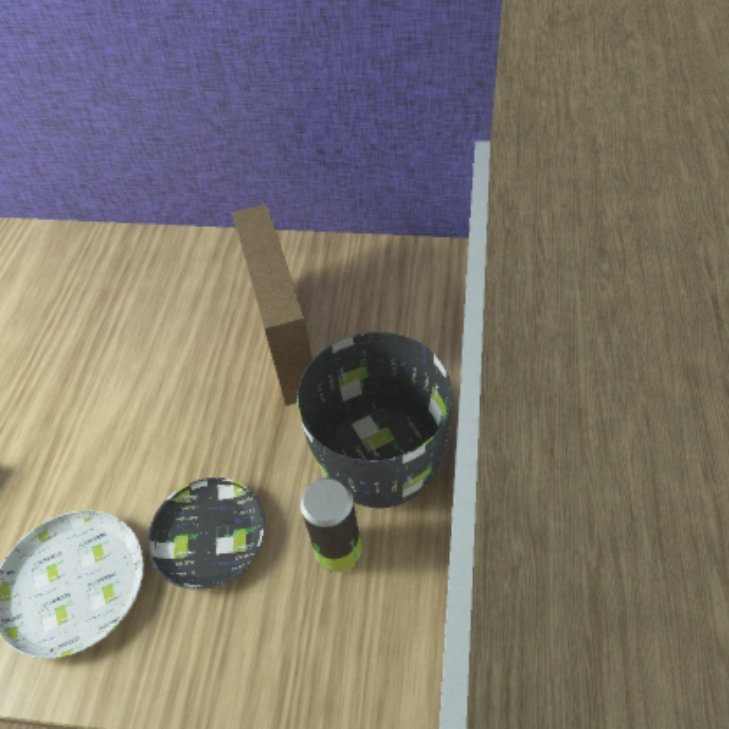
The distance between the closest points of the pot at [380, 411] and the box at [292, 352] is 4cm.
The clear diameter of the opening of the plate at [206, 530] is 13cm.
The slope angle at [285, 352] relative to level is 90 deg.
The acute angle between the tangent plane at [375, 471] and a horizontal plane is 89 deg.
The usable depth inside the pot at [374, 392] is 14cm.
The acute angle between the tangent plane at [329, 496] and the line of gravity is 90 deg.
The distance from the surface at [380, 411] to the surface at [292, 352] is 14cm.
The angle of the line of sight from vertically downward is 36 deg.
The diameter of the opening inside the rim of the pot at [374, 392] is 16cm.
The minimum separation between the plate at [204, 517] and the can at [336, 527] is 6cm.
